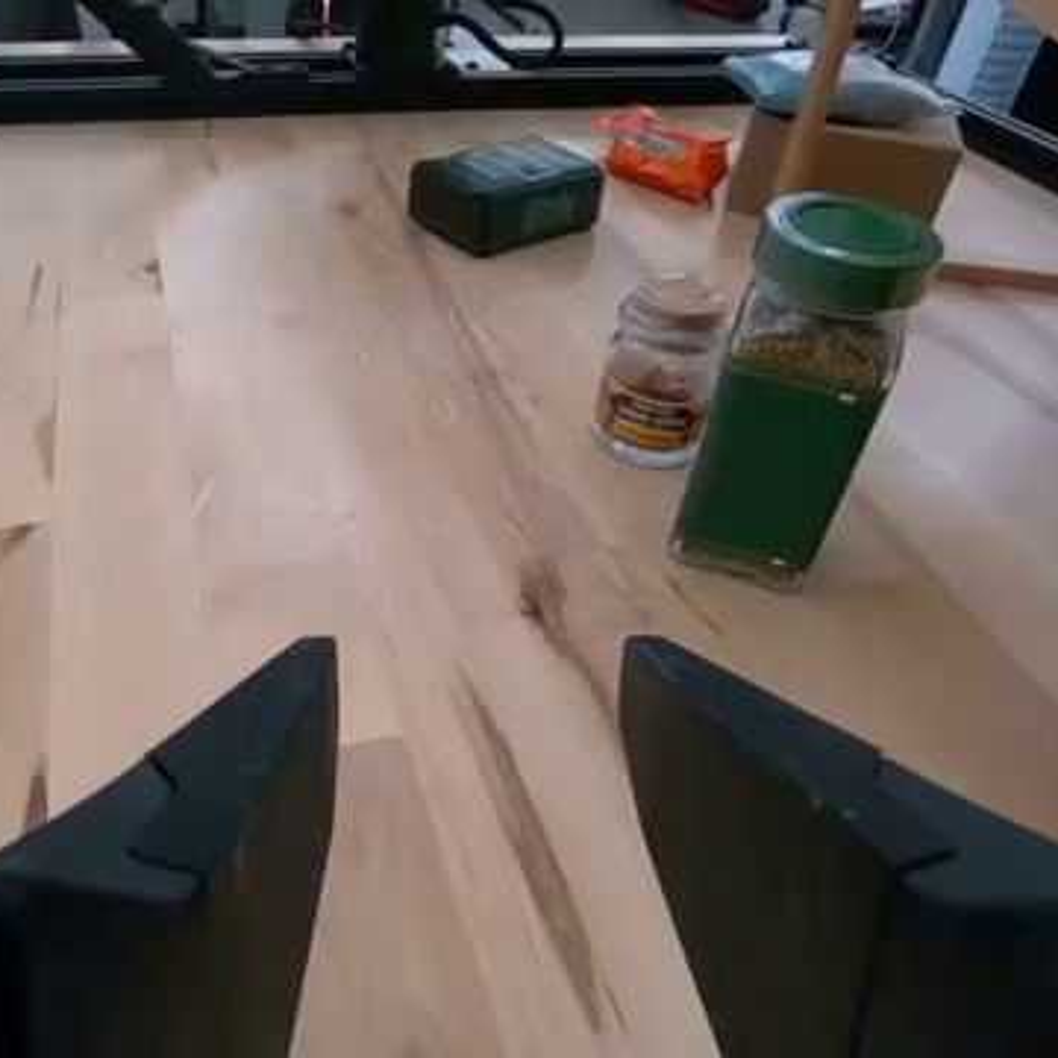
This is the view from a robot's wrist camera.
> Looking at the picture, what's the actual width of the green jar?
About 4.1 cm
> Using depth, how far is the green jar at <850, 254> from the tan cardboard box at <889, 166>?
About 30.8 cm
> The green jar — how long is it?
About 11.0 cm
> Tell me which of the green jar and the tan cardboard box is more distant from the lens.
The tan cardboard box
